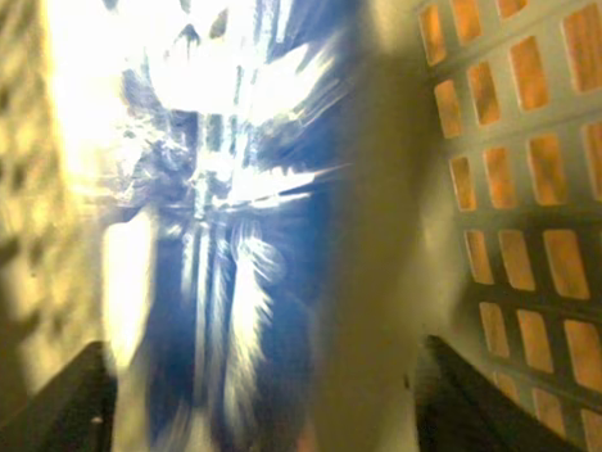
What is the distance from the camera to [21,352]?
0.20 meters

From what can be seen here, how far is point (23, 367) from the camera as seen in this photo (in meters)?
0.20

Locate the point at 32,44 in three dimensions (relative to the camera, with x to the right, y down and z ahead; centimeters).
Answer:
(-14.1, -9.6, 20.7)

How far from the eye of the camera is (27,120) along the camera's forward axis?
0.680ft

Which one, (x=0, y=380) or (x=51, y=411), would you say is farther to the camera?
(x=0, y=380)

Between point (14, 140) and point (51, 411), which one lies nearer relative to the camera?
point (51, 411)

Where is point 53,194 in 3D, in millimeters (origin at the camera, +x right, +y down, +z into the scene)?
(-131, -17, 210)

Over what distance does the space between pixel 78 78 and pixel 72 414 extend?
0.20m

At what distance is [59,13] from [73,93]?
0.141ft

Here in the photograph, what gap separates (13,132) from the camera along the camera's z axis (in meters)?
0.21

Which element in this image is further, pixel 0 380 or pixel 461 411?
pixel 0 380

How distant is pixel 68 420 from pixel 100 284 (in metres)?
0.16

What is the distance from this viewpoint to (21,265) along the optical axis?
0.21m

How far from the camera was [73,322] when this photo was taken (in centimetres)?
21.2

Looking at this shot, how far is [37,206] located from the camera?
209 mm

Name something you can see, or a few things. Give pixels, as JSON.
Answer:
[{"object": "blurred blue-and-white packet", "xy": [222, 252]}]

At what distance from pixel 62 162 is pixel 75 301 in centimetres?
7.4

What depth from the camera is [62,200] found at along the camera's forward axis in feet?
0.69
